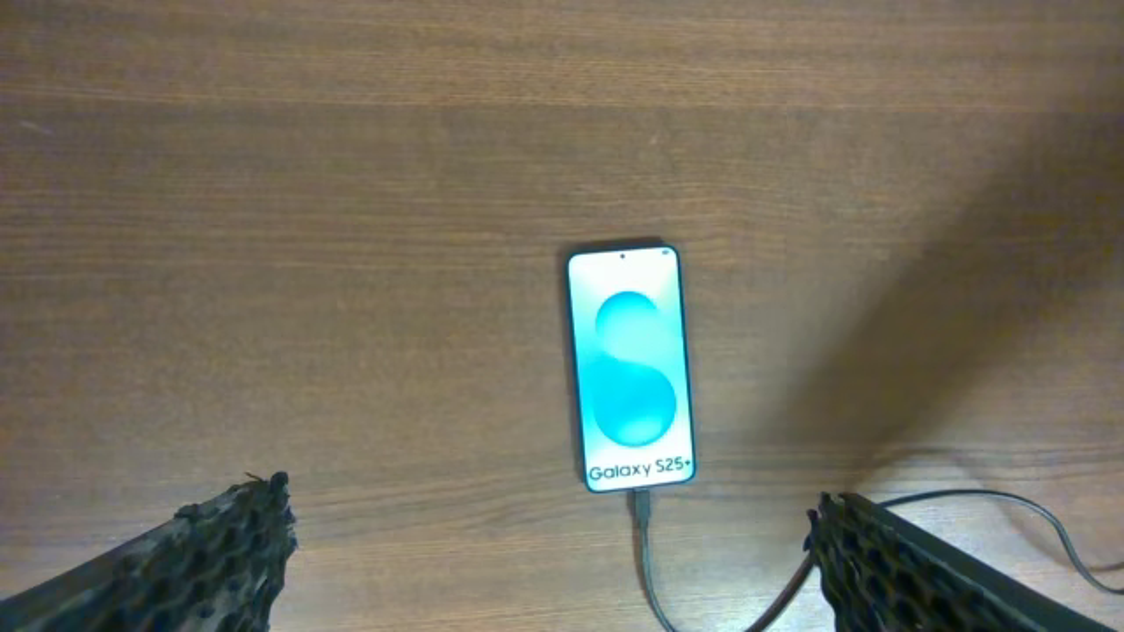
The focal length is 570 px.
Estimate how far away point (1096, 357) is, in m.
0.432
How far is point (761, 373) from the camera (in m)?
0.398
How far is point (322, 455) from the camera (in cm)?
36.2
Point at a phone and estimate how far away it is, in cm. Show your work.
Pixel: (626, 280)
Opposite edges: (621, 249), (641, 487)
Size in pixels = √((641 − 621)² + (487 − 249)²) = 239 px
Physical size ≈ 15.8 cm
Distance = focal length × physical size ÷ size in pixels = 570 × 15.8 ÷ 239 = 37.7 cm
